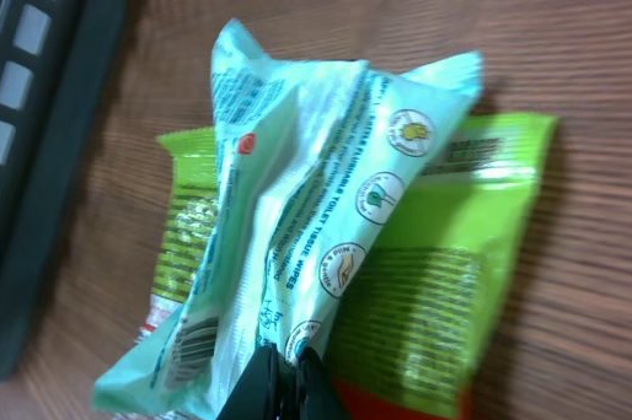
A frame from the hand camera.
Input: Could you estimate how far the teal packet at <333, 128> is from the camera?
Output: approx. 3.9 inches
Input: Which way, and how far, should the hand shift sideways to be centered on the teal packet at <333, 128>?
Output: right: 0.5 inches
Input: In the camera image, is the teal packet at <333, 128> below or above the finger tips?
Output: above
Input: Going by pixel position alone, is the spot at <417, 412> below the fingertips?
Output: yes
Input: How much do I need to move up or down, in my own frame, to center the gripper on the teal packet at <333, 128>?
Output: up: 2.0 inches
